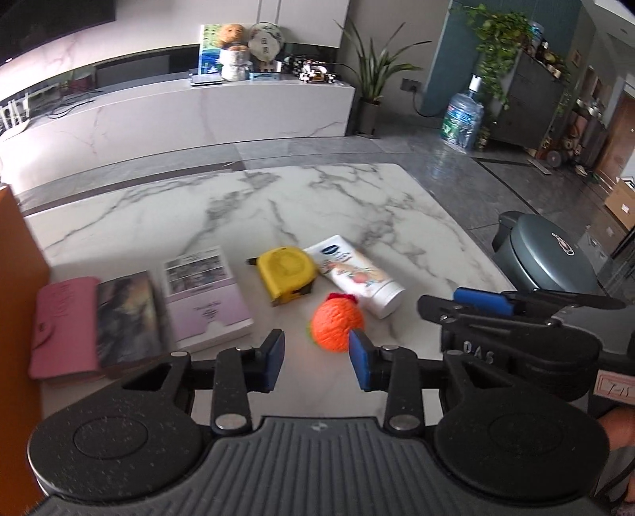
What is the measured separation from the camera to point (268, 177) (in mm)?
414

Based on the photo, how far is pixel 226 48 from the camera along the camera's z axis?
1.076 m

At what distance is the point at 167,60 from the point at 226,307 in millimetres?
1562

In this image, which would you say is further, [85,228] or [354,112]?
[354,112]

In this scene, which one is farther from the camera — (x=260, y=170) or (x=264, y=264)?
(x=260, y=170)

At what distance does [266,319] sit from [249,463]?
21.3 centimetres

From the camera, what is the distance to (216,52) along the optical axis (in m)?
1.124

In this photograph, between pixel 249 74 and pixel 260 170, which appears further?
pixel 249 74

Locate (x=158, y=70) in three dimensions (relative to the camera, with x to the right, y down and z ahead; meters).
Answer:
(-0.831, -1.009, 1.123)

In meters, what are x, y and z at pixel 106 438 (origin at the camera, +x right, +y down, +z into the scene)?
(-0.047, 0.038, 0.044)

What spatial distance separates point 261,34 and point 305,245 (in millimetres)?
1394

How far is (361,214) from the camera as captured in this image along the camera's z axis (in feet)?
1.267

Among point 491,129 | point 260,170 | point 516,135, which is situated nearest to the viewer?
point 260,170

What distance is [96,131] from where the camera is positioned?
3.112 ft

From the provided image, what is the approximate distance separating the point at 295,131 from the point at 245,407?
1561mm

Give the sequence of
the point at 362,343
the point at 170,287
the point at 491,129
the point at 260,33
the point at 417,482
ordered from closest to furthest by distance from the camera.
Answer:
1. the point at 417,482
2. the point at 362,343
3. the point at 170,287
4. the point at 260,33
5. the point at 491,129

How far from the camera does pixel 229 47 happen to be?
1075 mm

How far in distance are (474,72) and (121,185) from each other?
251.7 cm

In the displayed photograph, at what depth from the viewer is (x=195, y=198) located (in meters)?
0.357

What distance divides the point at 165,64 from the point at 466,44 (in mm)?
2040

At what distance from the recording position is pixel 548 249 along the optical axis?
44.4cm

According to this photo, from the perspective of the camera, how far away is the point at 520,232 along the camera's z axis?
0.484 meters

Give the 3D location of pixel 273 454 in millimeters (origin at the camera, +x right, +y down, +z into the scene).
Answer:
(-9, 38, 50)
